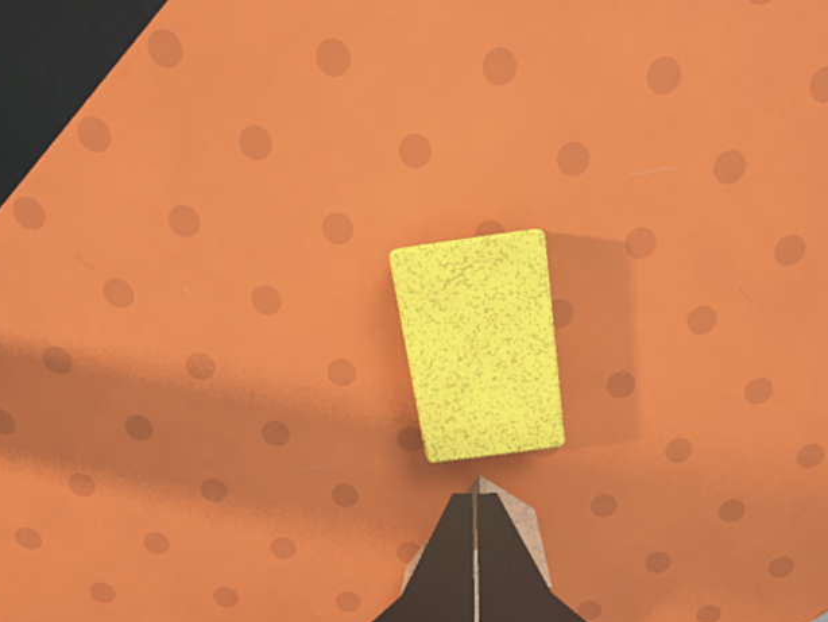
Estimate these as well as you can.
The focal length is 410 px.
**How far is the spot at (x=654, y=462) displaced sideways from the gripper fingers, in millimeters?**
For the spot at (x=654, y=462): 111 mm to the right.

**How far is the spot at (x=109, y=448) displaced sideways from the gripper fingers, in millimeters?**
For the spot at (x=109, y=448): 217 mm to the left.

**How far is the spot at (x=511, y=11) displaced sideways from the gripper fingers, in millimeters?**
For the spot at (x=511, y=11): 19 mm to the right.

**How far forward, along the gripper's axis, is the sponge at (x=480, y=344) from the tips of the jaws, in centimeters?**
Roughly 11.3 cm ahead of the tips.

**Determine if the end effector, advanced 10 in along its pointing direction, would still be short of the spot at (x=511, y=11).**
nope

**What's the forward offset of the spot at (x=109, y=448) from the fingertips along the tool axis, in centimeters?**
The spot at (x=109, y=448) is 13.8 cm ahead.

